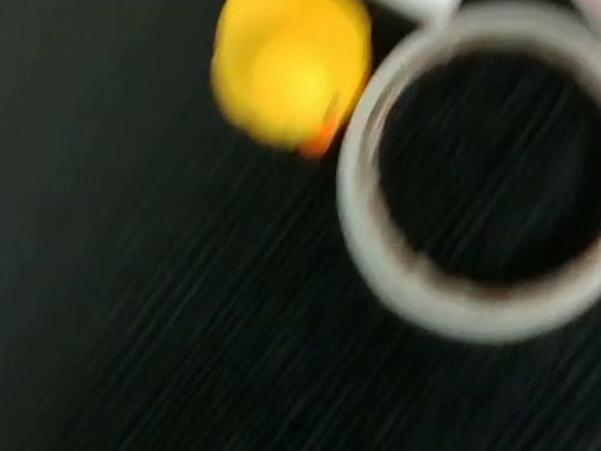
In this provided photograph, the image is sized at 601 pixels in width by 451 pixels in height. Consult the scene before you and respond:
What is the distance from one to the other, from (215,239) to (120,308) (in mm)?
42

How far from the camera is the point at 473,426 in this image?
1.088ft

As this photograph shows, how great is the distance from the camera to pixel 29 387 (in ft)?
1.189

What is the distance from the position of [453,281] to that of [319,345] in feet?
0.163

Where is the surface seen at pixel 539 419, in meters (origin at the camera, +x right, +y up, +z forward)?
(0.077, -0.063, 0.327)

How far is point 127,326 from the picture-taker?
355 millimetres

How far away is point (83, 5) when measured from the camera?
1.172 feet

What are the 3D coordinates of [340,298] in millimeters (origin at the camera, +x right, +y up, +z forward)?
(13, -24, 340)

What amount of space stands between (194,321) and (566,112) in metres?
0.141

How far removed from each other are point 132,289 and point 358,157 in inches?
3.61

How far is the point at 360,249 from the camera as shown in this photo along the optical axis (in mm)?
332

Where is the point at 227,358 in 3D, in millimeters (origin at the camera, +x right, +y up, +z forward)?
(-25, -45, 348)

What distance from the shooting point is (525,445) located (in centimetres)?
32.8

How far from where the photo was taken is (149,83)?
353mm

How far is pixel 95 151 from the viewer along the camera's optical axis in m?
0.357

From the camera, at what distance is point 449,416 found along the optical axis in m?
0.333

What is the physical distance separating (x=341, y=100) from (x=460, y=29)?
4.3cm

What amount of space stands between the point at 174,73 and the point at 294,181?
5.5 cm
